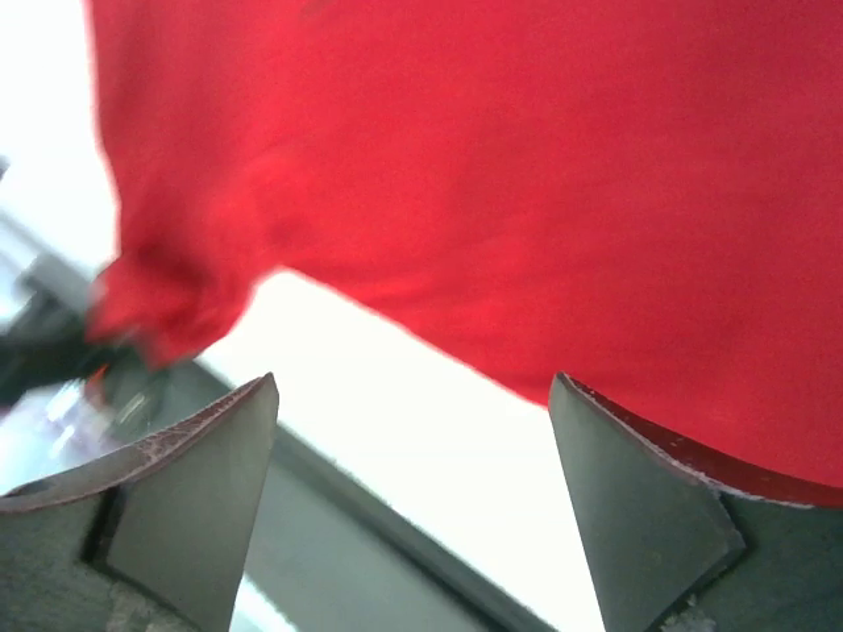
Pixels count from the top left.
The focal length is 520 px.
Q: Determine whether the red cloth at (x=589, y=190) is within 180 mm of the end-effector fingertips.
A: yes
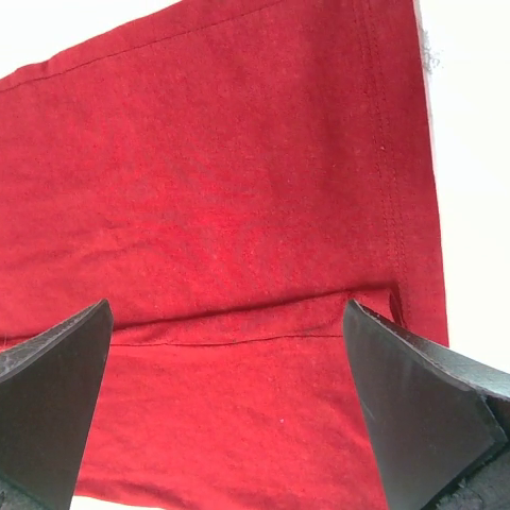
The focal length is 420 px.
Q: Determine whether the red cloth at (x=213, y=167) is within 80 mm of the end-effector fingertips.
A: no
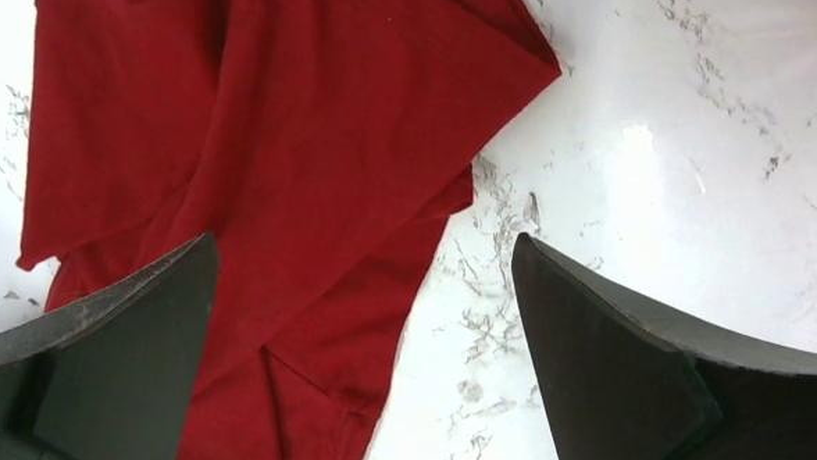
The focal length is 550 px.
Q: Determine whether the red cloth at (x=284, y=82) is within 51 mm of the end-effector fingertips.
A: no
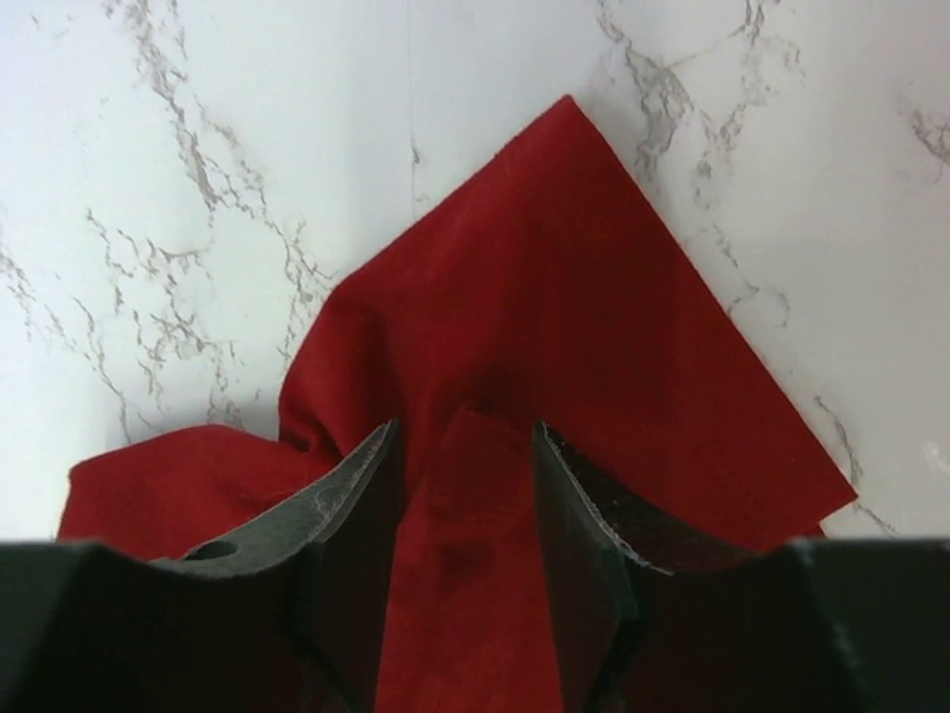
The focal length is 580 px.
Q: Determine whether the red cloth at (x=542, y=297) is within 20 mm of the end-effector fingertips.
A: no
